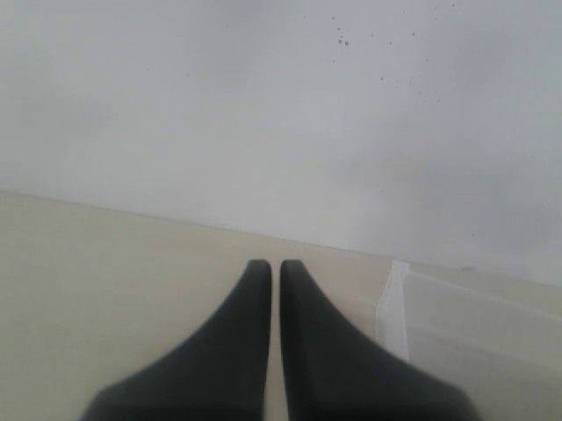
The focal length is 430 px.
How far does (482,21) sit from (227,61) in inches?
10.77

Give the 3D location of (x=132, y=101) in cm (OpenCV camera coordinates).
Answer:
(-18.9, -11.5, 55.8)

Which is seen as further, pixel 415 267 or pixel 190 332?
pixel 415 267

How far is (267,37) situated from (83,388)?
0.389 meters

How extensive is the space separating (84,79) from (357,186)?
1.230 ft

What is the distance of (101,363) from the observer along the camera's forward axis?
39.2 cm

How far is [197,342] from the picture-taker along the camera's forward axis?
0.250ft

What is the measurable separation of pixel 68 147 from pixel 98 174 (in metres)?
0.053

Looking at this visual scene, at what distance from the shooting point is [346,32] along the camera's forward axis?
0.468 meters

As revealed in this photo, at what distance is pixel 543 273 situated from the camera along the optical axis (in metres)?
0.542

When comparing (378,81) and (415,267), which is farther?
(415,267)

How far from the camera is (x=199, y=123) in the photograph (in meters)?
0.550

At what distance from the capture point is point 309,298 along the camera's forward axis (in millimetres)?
94

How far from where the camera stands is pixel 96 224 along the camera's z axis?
24.48 inches

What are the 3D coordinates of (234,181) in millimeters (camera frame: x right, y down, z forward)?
(-61, -13, 576)

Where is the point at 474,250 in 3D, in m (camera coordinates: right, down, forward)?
(0.246, 0.075, 0.548)

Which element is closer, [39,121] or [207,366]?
[207,366]

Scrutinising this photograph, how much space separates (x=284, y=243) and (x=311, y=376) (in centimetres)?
56.7

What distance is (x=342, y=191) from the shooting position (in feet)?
1.800

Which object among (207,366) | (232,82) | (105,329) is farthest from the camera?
(232,82)

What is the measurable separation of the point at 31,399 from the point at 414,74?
1.536 feet

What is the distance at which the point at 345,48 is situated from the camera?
0.474m

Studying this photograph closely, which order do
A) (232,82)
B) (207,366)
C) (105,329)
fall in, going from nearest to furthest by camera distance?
(207,366), (105,329), (232,82)
